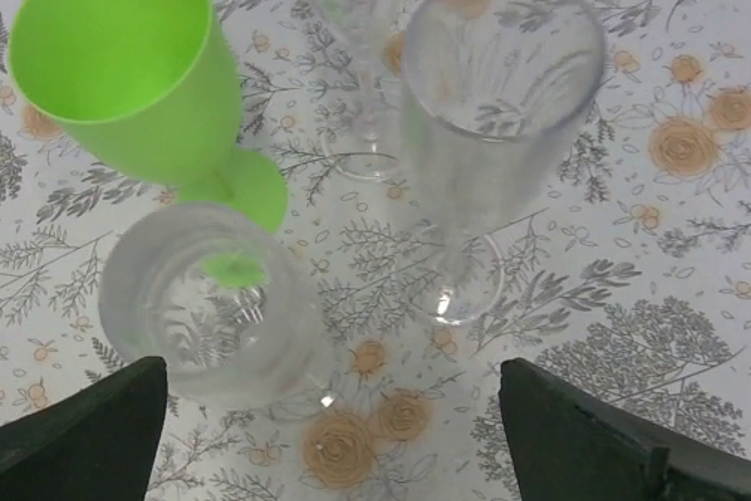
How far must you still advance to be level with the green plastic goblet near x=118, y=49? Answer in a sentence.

Counting only the direction the gripper points, the green plastic goblet near x=118, y=49 is ahead of the jaw tips by 182 millimeters.

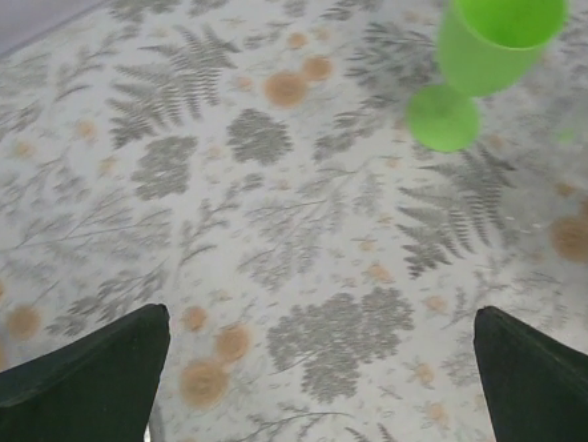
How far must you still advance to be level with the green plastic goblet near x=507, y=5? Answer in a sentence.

Counting only the direction the gripper points, the green plastic goblet near x=507, y=5 is ahead of the jaw tips by 322 millimeters.

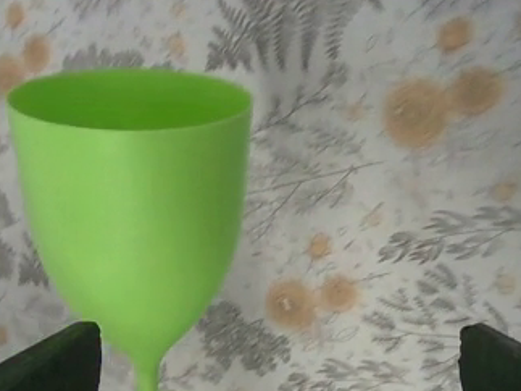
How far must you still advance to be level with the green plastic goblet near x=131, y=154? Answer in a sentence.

Counting only the direction the gripper points, the green plastic goblet near x=131, y=154 is ahead of the jaw tips by 61 millimeters.

